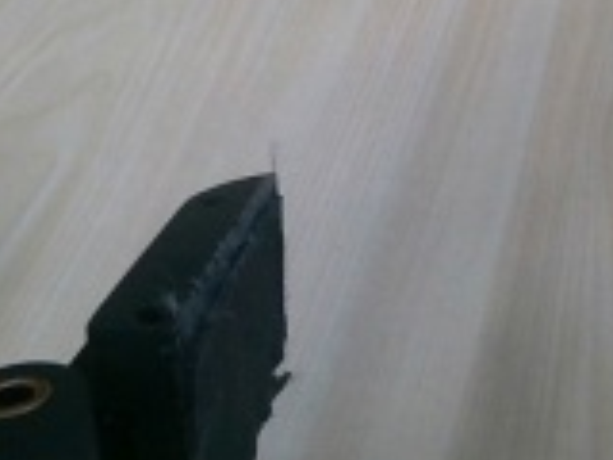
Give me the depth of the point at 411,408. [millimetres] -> ~185 mm
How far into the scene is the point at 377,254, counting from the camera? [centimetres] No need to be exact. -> ~21 cm
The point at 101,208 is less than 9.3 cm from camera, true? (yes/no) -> No
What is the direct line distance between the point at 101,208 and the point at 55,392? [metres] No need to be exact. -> ~0.16 m
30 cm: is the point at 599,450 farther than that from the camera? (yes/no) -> No
